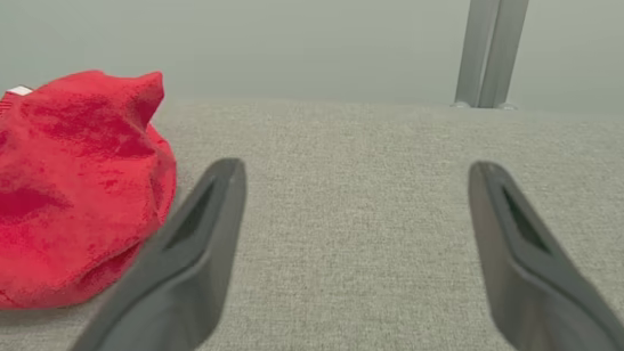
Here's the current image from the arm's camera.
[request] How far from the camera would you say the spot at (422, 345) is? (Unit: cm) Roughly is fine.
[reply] About 25 centimetres
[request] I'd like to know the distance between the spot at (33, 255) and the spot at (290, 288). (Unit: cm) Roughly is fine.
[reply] About 12 centimetres
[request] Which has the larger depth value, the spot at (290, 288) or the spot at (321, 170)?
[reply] The spot at (321, 170)
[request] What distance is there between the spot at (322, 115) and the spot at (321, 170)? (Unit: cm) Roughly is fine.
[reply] About 9 centimetres
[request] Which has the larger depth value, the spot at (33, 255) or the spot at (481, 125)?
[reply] The spot at (481, 125)
